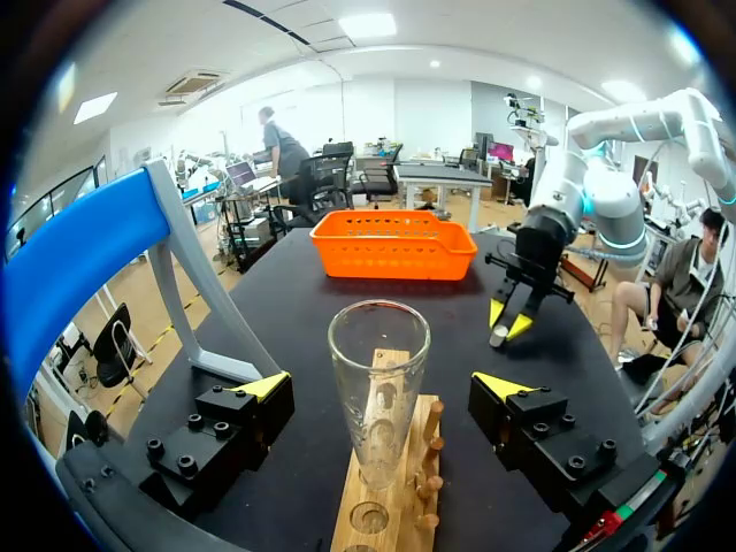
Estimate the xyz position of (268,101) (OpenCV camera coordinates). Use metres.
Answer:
(-2.503, -4.195, 3.872)

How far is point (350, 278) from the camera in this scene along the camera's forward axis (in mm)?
451

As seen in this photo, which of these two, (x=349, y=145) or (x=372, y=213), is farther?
(x=349, y=145)

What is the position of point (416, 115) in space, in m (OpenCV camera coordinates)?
(0.741, -3.446, 3.958)

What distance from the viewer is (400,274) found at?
0.437m

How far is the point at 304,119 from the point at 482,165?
380.0cm

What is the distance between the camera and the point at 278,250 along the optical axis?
573 mm

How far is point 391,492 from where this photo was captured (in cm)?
15.0

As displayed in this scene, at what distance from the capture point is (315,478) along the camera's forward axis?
17.3 centimetres

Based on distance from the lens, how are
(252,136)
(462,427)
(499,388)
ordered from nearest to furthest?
(499,388)
(462,427)
(252,136)

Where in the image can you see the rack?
(395,506)

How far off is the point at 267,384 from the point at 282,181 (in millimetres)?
2201

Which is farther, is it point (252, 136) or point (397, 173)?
point (252, 136)

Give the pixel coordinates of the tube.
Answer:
(377, 396)

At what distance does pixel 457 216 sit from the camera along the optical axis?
10.430 ft

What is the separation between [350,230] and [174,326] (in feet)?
1.334

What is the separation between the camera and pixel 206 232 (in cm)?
315.8

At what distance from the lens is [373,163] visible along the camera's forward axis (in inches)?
133.82

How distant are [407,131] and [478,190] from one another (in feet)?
11.442
